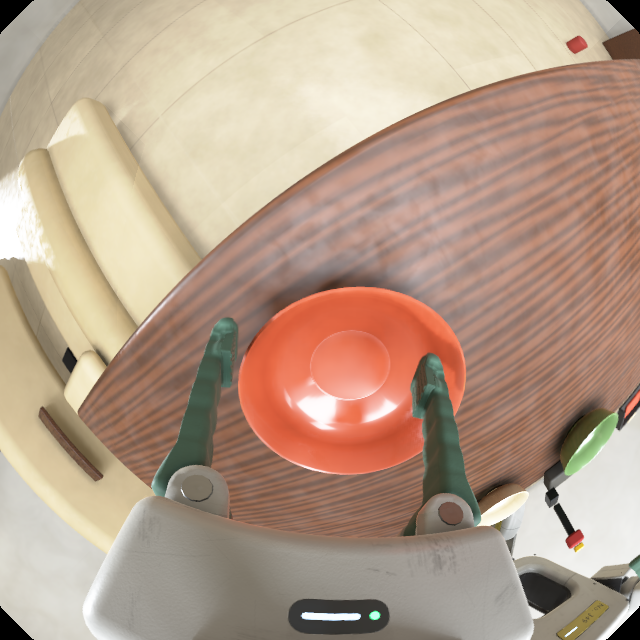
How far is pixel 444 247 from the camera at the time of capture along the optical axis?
0.209 meters

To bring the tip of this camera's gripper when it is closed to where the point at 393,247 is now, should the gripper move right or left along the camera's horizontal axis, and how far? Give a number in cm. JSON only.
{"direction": "right", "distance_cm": 5.8}

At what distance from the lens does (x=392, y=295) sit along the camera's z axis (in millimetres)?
160

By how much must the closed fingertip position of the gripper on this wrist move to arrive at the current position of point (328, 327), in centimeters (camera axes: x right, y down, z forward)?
(0.2, -1.8, 5.3)

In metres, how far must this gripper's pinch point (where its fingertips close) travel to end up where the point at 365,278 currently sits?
0.085

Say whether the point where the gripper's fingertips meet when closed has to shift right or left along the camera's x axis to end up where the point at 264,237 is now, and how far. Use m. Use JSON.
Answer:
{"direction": "left", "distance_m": 0.054}

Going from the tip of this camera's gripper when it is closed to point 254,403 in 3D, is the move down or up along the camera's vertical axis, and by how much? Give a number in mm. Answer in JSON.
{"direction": "down", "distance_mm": 46}

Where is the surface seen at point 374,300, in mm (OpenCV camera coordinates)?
(43, -15, 201)

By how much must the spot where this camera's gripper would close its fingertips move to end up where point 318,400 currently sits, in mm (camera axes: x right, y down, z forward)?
(-7, 57, 81)

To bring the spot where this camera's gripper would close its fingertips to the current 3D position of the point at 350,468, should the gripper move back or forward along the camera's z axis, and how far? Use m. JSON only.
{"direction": "forward", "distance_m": 0.050}

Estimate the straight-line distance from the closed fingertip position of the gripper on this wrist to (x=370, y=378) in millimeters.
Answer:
93

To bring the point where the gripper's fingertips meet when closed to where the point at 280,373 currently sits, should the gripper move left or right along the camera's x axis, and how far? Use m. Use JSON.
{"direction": "left", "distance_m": 0.043}

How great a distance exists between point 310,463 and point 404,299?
0.577 feet

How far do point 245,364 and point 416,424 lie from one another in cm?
17.0

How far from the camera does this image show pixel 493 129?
0.163 m

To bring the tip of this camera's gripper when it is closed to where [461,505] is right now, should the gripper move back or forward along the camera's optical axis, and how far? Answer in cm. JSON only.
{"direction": "back", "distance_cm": 11.5}

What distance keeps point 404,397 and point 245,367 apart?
0.158 m

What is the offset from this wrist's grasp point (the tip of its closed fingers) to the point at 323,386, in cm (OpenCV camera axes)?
(-0.2, 4.2, 8.0)

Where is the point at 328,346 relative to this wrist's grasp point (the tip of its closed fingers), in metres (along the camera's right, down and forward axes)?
(0.002, -0.001, 0.064)

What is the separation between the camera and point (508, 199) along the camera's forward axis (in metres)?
0.187
